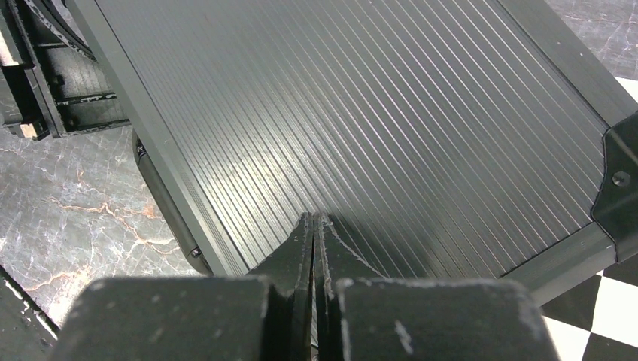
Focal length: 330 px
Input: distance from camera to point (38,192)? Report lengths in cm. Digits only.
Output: 30.4
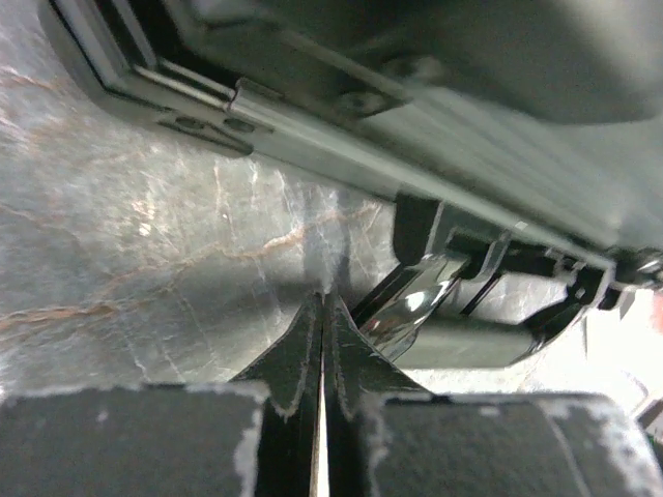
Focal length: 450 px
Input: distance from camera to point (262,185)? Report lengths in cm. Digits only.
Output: 13.8
